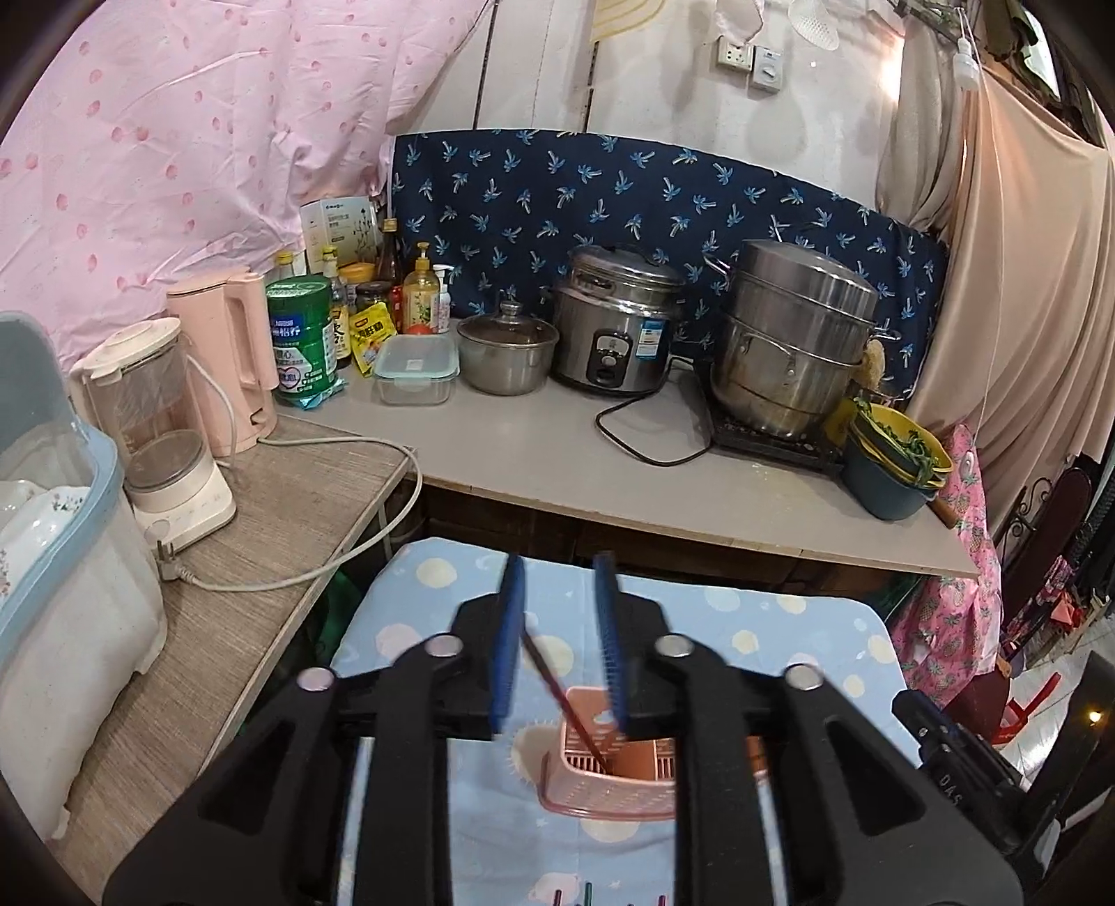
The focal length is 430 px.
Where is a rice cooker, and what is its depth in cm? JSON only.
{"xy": [617, 309], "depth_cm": 72.2}
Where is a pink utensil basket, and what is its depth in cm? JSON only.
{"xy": [575, 785], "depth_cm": 21.1}
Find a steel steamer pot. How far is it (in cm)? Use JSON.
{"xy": [795, 332], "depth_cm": 59.8}
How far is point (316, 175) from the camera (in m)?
0.663
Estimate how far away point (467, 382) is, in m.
0.812
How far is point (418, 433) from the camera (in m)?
0.644
